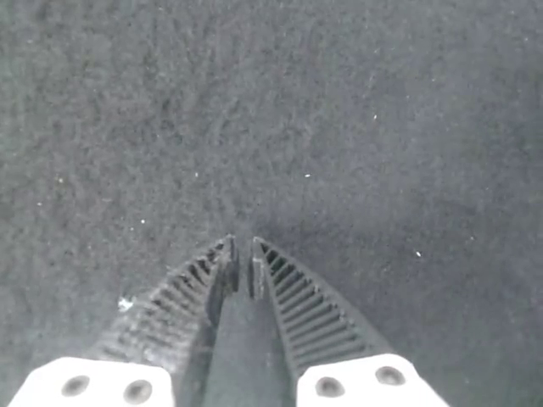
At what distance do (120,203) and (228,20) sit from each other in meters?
0.077

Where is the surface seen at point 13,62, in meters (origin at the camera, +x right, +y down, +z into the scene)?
(-0.095, -0.050, 0.144)

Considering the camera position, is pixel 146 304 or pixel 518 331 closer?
pixel 146 304

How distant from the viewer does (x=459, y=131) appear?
0.139 m

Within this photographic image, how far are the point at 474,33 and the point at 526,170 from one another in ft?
0.173

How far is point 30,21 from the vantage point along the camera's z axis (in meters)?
0.144

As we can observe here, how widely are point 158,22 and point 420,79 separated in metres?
0.098

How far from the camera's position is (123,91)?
14.2 cm

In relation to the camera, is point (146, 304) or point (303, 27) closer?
point (146, 304)

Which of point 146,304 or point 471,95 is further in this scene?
point 471,95

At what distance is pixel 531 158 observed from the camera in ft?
0.447

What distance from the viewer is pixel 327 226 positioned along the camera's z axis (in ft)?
0.439

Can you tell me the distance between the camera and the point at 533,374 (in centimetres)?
13.3

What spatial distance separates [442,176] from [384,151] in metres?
0.022

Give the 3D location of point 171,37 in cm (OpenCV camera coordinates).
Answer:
(-3.5, -5.9, 14.2)

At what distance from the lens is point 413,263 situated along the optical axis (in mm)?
133

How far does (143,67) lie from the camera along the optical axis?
14.2 cm

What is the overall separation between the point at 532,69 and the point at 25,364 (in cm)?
21.0

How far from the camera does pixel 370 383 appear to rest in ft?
0.241

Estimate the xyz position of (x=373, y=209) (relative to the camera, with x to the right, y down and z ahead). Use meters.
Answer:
(0.037, 0.004, 0.134)

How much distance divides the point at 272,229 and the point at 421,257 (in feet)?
0.171
